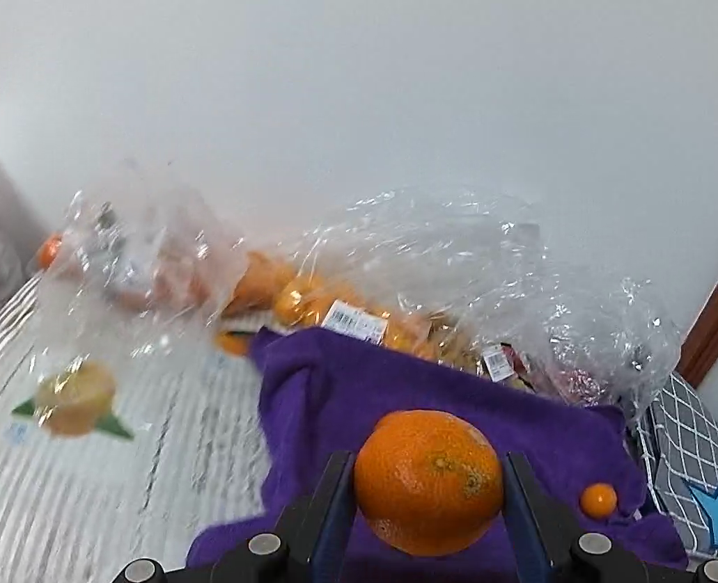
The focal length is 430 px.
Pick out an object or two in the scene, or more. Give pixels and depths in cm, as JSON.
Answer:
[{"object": "purple towel", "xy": [324, 400], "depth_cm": 32.0}]

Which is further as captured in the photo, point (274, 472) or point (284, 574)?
point (274, 472)

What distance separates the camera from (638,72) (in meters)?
0.434

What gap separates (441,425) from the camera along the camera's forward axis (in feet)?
0.357

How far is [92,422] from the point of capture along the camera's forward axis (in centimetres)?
22.3

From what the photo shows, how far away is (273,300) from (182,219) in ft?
0.424

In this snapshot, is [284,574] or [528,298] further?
[528,298]

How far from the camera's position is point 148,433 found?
23.8 cm

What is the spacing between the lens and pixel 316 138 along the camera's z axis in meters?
0.445

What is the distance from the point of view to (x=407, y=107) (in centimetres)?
44.2

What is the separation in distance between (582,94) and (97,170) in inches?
23.10

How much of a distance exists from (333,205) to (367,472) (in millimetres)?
397

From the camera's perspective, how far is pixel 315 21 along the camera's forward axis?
39.2 cm

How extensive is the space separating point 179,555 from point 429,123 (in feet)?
1.495

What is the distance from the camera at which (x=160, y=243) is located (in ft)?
1.040

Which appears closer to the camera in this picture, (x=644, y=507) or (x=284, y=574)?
(x=284, y=574)

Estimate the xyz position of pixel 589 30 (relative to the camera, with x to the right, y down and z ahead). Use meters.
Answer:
(0.266, -0.345, 0.410)

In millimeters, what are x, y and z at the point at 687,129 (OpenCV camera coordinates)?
(469, -268, 468)
